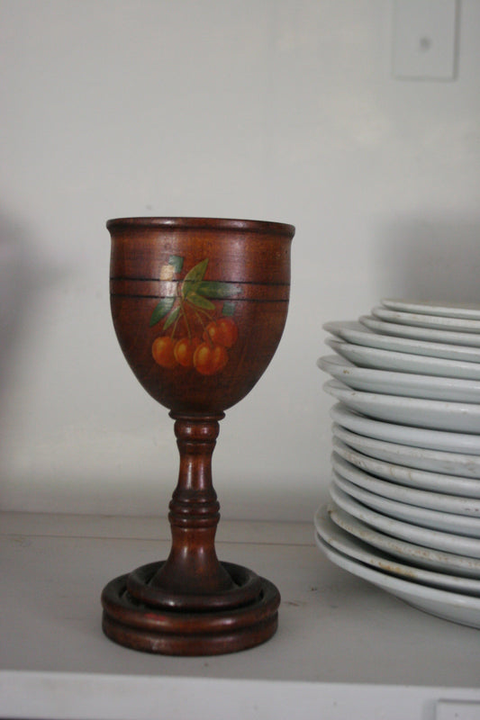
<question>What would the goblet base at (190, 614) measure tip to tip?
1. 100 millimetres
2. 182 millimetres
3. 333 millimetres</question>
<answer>1</answer>
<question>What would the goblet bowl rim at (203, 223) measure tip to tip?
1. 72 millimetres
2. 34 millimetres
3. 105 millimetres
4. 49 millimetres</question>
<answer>3</answer>
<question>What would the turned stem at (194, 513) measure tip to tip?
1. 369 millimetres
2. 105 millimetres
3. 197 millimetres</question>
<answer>2</answer>
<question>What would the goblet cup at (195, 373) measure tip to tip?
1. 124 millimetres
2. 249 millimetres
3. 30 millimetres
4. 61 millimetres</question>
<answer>2</answer>
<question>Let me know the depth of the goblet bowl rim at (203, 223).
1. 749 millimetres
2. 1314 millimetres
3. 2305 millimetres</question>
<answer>1</answer>
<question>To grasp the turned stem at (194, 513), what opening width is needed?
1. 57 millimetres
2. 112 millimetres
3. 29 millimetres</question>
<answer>3</answer>
